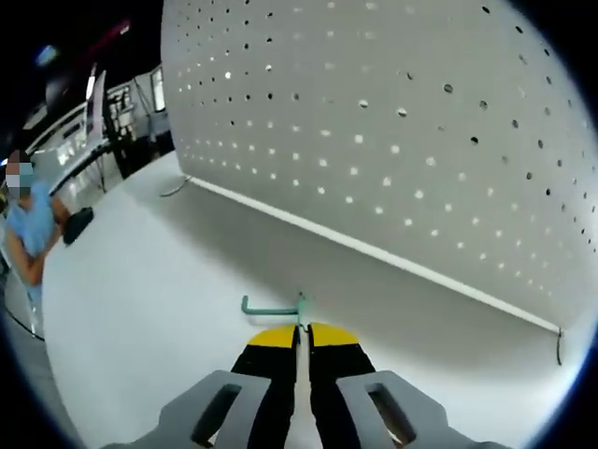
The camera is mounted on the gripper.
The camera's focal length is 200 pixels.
How far off is the spot at (359, 163) from whoever took this picture? Tell me briefly.
13.4 centimetres or so.
Please give distance of the spot at (199, 204) from the spot at (263, 148). Tell me briefly.
Around 12.8 centimetres.
Tell me how far it is between the spot at (306, 196) and the spot at (198, 158). Tell me briefly.
roughly 17.7 centimetres
Could you estimate how far the spot at (231, 322) is from the camera? Tell me briefly.
About 13.0 centimetres from the camera.
Say how far the spot at (231, 322) is from the spot at (325, 182). Tell me briefly.
Just about 13.4 centimetres.
Does the spot at (325, 182) sit beyond the 31 centimetres mark from the camera?
no
Say the depth of the spot at (306, 196). Answer in a sentence.
It's 18.2 centimetres away.
Can you tell how far the spot at (199, 204) is from the camera? Tell me briefly.
Estimated at 23.8 centimetres.
